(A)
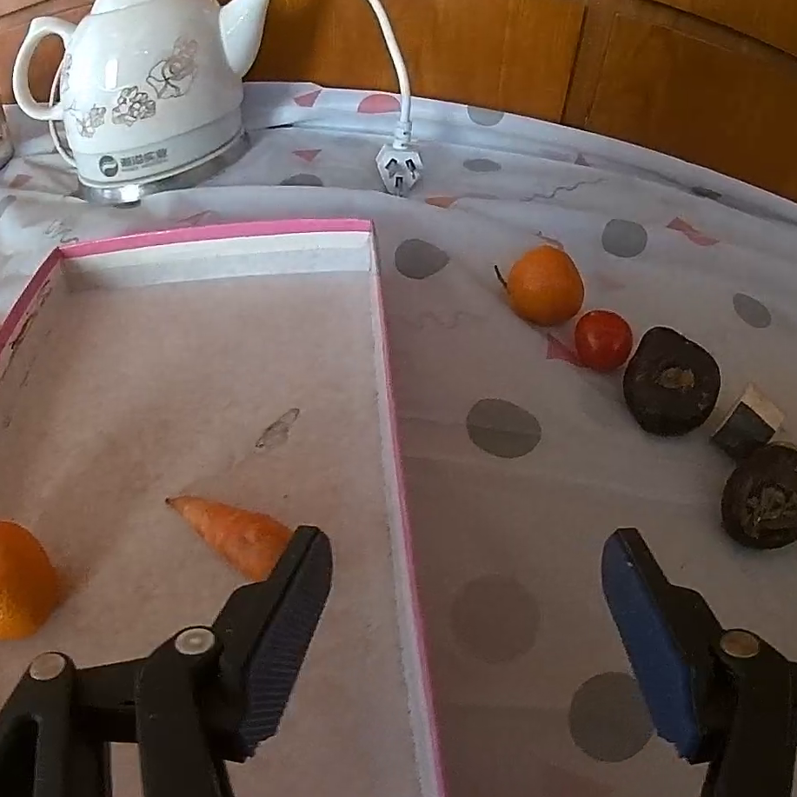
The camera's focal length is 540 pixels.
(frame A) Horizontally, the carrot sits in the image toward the left.
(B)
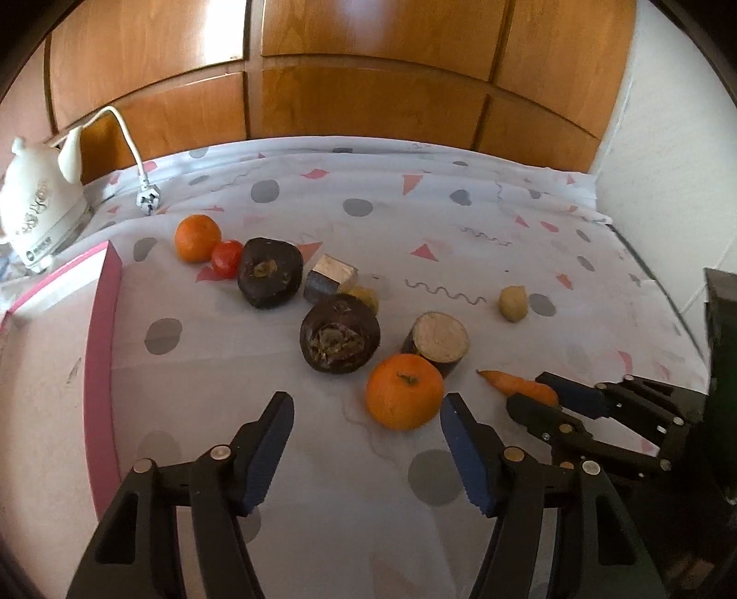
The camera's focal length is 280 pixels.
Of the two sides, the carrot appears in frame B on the right.
